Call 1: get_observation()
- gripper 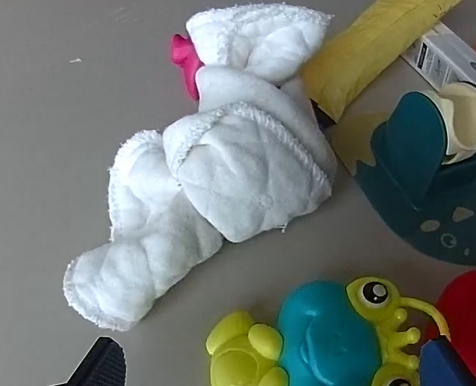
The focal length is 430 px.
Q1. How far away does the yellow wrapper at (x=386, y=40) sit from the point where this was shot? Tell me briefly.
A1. Somewhere near 22.0 centimeters.

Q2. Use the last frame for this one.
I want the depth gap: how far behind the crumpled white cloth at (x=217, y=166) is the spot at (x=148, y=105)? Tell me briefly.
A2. 9.2 centimeters more distance.

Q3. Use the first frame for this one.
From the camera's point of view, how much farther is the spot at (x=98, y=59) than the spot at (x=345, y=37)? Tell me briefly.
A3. 4.7 centimeters.

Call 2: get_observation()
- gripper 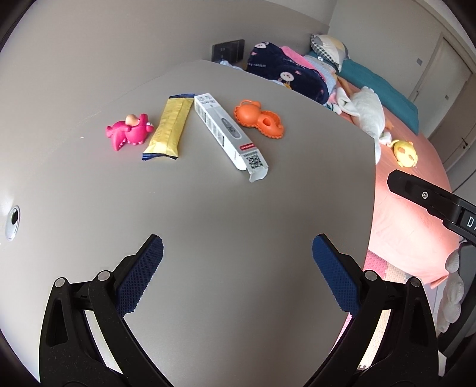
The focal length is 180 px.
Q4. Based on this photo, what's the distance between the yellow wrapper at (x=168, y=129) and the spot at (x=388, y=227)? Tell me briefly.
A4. 109.5 centimeters

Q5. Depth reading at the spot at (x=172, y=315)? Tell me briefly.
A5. Looks like 12.9 centimeters.

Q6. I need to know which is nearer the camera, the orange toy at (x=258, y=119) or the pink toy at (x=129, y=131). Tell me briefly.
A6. The pink toy is the nearer one.

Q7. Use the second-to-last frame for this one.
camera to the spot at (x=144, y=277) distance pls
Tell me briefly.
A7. 14.6 centimeters or so.

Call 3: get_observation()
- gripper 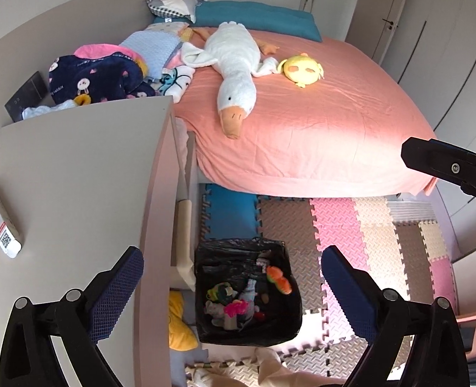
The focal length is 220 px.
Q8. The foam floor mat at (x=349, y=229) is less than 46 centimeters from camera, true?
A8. No

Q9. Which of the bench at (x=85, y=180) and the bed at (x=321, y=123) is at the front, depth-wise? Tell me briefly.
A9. The bench.

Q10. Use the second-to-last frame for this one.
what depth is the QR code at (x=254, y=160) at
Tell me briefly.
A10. Approximately 20.4 centimeters.

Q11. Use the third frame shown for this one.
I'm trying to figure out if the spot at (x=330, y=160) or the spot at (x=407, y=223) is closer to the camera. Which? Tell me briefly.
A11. The spot at (x=330, y=160), it seems.

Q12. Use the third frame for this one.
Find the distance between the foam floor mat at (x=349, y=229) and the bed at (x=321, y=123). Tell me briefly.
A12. About 60.6 centimeters.

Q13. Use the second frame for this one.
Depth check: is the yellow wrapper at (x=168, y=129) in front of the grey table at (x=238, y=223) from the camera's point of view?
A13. No

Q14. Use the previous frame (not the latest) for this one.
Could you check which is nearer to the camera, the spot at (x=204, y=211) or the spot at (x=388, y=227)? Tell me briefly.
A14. It looks like the spot at (x=204, y=211) is nearer.

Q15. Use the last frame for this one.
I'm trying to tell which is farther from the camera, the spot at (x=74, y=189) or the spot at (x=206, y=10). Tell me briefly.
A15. I think the spot at (x=206, y=10).

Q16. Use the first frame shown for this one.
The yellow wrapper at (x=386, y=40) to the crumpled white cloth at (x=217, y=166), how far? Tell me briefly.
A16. They're about 13.7 centimeters apart.

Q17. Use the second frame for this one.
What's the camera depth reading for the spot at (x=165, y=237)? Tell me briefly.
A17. That's 16.8 centimeters.

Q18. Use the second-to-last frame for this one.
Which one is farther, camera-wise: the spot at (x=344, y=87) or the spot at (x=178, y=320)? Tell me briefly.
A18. The spot at (x=344, y=87) is the more distant one.

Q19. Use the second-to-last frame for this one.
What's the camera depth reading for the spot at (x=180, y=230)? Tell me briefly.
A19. Roughly 17.5 centimeters.

